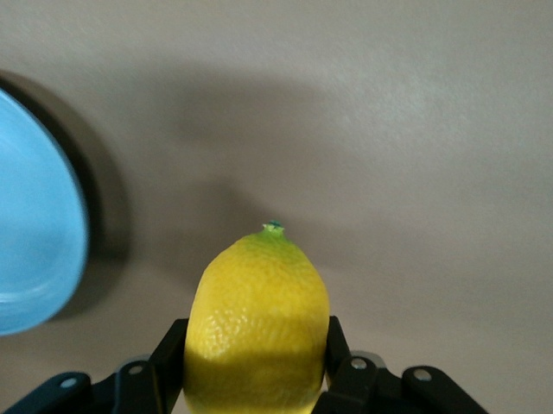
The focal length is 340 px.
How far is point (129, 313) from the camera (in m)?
0.266
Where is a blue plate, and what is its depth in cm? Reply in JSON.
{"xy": [43, 206], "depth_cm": 23.4}
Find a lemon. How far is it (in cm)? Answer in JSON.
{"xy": [256, 342], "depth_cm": 11.6}
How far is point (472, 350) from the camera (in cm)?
25.4
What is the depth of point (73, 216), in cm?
22.8
